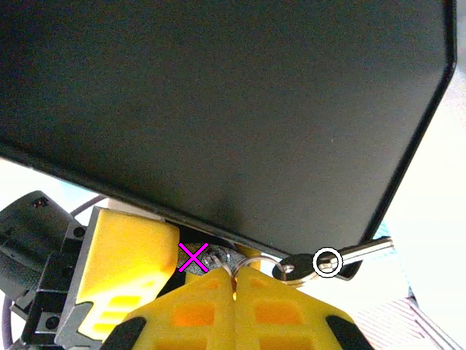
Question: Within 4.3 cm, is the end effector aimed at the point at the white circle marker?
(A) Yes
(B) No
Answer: A

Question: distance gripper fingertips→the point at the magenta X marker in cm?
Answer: 2.2 cm

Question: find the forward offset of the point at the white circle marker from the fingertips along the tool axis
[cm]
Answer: 0.7 cm

